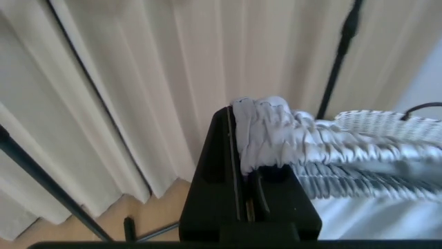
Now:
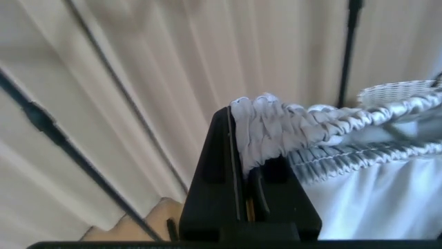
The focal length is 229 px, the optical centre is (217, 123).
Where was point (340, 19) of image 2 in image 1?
[329, 38]
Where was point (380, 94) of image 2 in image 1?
[354, 119]
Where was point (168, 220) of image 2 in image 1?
[127, 218]
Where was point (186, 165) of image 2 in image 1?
[152, 164]
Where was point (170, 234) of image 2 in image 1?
[126, 231]
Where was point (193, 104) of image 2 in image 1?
[167, 103]
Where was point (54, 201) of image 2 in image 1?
out of view
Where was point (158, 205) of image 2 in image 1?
[118, 201]
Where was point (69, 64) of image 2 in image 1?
[26, 40]
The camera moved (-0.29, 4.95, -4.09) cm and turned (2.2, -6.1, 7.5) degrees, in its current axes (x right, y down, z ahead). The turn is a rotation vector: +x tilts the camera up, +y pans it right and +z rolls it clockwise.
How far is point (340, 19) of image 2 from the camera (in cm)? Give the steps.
Same point in image 1: (329, 38)
Lens distortion: small
Corrected for the turn = (329, 38) rotated by (-2.2, 6.1, -7.5) degrees = (347, 27)
Disparity in y = 27 - 19 = 8 px, too small to triangulate
Depth: about 80.7 cm
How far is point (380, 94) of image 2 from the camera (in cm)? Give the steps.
Same point in image 1: (354, 119)
Lens distortion: small
Corrected for the turn = (354, 119) rotated by (-2.2, 6.1, -7.5) degrees = (388, 107)
Disparity in y = 107 - 94 = 13 px
Pixels from centre = 107 - 123 = -16 px
Depth = (focal length * move down - pixels from centre * move ahead) / disparity = (229 * 4.95 - (-16) * (-4.09)) / 13 = (1133.55 - 65.44) / 13 = 1068.11 / 13 = 82.2 cm
